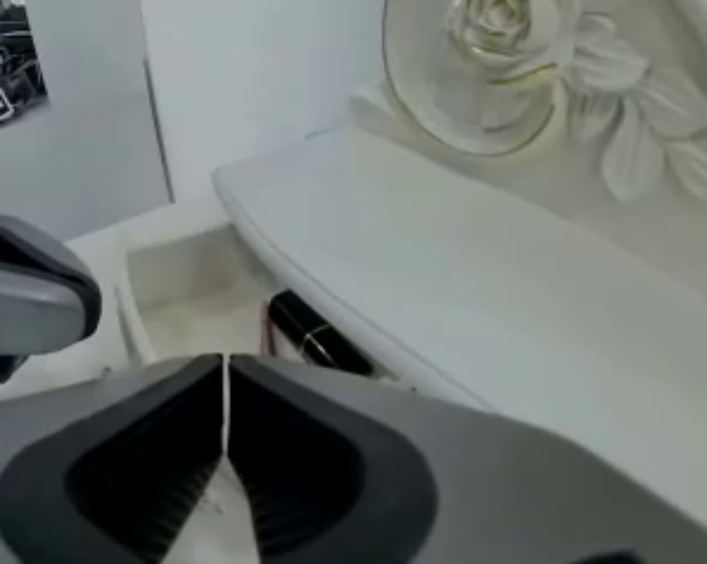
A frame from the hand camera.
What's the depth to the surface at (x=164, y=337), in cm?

about 21.4 cm

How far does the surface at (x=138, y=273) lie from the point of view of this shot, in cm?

about 19.2 cm

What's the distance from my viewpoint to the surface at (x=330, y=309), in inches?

about 6.0 in

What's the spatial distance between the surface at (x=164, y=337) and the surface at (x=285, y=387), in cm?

about 15.7 cm

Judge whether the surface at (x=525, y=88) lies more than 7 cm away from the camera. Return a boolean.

true

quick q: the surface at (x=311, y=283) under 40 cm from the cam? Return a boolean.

true

